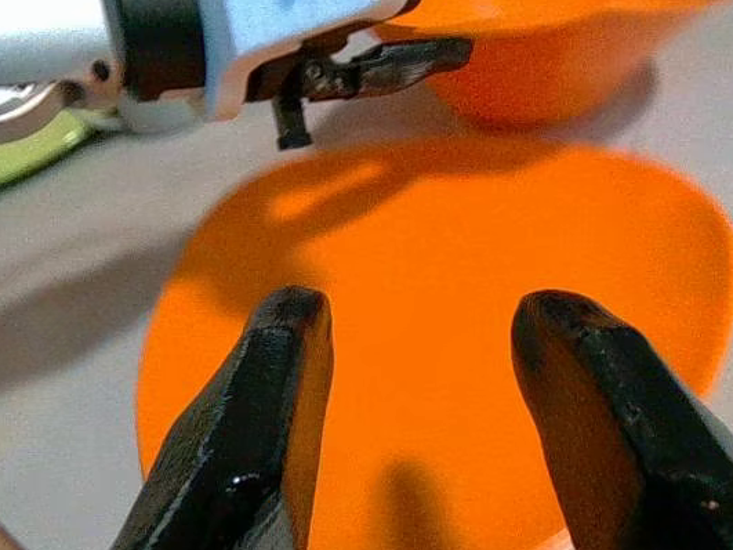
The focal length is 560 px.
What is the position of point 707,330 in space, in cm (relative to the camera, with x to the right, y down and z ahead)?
(9.9, 1.6, 15.9)

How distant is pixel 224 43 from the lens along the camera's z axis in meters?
0.14

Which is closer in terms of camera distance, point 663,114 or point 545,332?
point 545,332

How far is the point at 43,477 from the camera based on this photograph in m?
0.20

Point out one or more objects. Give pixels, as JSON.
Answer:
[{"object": "plate", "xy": [492, 259]}]

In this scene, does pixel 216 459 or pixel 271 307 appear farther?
pixel 271 307

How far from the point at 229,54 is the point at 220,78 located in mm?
10

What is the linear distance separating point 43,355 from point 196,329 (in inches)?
3.02

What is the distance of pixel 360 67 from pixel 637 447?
0.16 m

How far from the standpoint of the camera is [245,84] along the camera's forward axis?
156mm

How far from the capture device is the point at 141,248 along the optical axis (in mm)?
286

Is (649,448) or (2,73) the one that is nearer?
(649,448)

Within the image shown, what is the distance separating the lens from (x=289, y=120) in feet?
0.60

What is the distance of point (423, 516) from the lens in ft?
0.46

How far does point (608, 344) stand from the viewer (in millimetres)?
73

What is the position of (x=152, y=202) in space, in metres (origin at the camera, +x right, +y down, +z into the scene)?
(-0.122, -0.041, 0.319)

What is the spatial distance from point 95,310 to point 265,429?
0.23m

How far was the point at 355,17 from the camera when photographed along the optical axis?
0.13 metres
